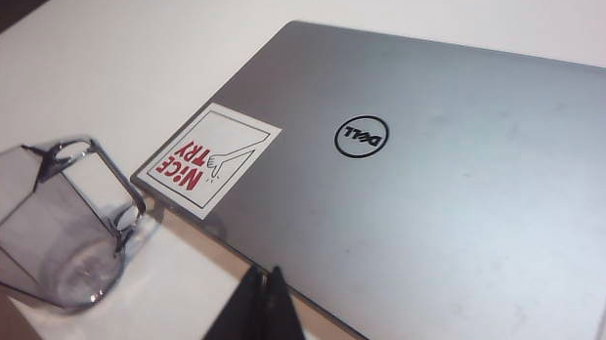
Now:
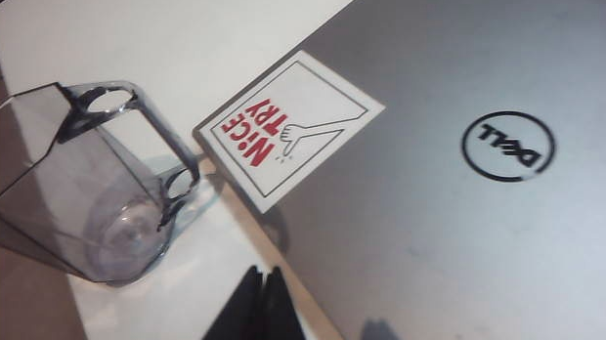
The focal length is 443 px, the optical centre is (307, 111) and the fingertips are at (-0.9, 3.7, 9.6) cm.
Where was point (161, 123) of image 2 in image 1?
[114, 163]
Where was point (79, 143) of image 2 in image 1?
[51, 185]
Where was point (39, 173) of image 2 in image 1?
[26, 208]
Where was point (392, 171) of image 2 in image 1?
[292, 169]
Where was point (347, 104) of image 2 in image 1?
[254, 132]
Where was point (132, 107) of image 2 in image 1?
[92, 151]
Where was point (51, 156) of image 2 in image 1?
[36, 193]
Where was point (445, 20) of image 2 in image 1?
[313, 66]
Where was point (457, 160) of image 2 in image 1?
[333, 151]
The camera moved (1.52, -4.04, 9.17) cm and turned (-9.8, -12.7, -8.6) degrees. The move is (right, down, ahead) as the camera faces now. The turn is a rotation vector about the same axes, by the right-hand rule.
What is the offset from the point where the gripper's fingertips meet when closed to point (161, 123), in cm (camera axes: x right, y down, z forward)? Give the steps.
Match in image 1: (114, 163)
Lens distortion: small
Corrected for the turn = (114, 163) rotated by (9.8, 12.7, 8.6) degrees = (222, 66)
Shift in x = 222 - 161 = 61 px
Pixels from centre = 222 - 307 = -85 px
Depth = (focal length * move right - pixels from centre * move ahead) / shift = (443 * 1.52 - (-85) * 9.17) / 61 = (673.36 - (-779.45)) / 61 = 1452.81 / 61 = 23.8 cm
Right of the camera = (x - centre x) * depth / focal length = (161 - 307) * 23.8 / 443 = -7.8 cm
Down from the camera = (y - centre y) * depth / focal length = (123 - 111) * 23.8 / 443 = 0.6 cm
From the fingertips = (right, down, depth) - fingertips = (-7.8, 0.6, 23.8) - (-0.9, 3.7, 9.6) = (-6.9, -3.1, 14.2) cm
Would closing now pinch that exact spot? no
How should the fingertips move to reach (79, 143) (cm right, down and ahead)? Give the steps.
Match in image 1: (51, 185)
Lens distortion: small
Corrected for the turn = (51, 185) rotated by (9.8, 12.7, 8.6) degrees = (168, 77)
Shift in x = 168 - 79 = 89 px
Pixels from centre = 168 - 307 = -139 px
Depth = (focal length * move right - pixels from centre * move ahead) / shift = (443 * 1.52 - (-139) * 9.17) / 89 = (673.36 - (-1274.63)) / 89 = 1947.99 / 89 = 21.9 cm
Right of the camera = (x - centre x) * depth / focal length = (79 - 307) * 21.9 / 443 = -11.3 cm
Down from the camera = (y - centre y) * depth / focal length = (143 - 111) * 21.9 / 443 = 1.6 cm
From the fingertips = (right, down, depth) - fingertips = (-11.3, 1.6, 21.9) - (-0.9, 3.7, 9.6) = (-10.4, -2.1, 12.3) cm
Would closing now pinch that exact spot? no
